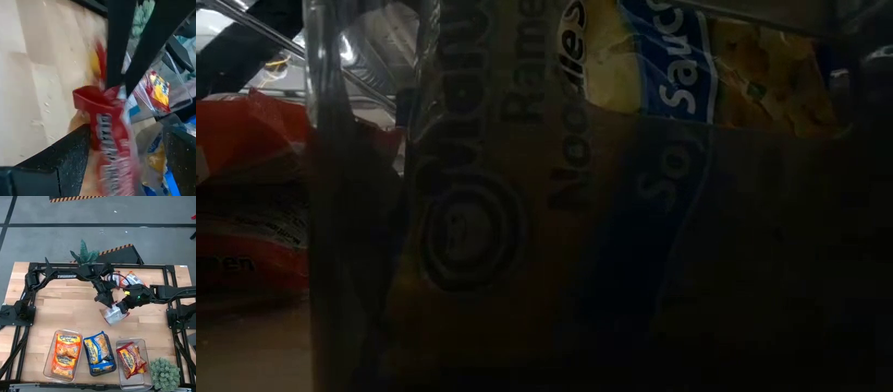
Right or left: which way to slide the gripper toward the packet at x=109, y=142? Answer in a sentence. Compared with the jaws, the packet at x=109, y=142 is off to the left.
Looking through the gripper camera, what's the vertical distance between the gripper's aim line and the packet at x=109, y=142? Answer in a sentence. The end-effector-frame vertical offset from the gripper line to the packet at x=109, y=142 comes out to 1 mm down.
